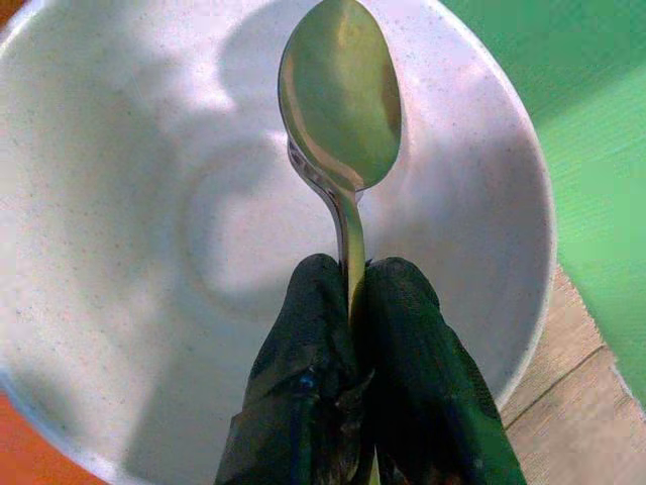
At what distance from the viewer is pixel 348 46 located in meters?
0.12

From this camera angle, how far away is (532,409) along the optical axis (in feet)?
0.64

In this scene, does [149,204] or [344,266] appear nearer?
[344,266]

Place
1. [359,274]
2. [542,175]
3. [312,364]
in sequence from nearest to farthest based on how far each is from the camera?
[312,364]
[359,274]
[542,175]

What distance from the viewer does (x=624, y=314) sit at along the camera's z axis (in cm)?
19.9

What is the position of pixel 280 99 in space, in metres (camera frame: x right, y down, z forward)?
(-0.012, -0.040, 0.117)

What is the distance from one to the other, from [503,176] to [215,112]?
0.321ft

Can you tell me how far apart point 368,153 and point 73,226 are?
0.285 feet

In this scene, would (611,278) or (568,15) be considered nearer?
(568,15)

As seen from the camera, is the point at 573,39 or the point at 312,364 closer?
the point at 312,364

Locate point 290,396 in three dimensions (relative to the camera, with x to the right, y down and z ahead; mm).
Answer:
(-5, 22, 57)

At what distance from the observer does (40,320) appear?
100 mm

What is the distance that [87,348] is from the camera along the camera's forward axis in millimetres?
108

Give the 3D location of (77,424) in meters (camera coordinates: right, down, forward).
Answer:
(-0.058, 0.044, 0.096)

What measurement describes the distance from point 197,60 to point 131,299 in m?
0.08

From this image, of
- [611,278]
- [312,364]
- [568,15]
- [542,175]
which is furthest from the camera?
[611,278]

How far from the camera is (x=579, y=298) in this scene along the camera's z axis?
0.704ft

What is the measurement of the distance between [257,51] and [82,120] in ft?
0.18

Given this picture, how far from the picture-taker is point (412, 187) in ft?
0.51

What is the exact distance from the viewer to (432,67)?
12.8 cm

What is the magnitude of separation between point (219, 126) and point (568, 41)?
143 millimetres

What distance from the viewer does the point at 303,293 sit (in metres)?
0.08

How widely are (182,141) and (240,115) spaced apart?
0.86 inches
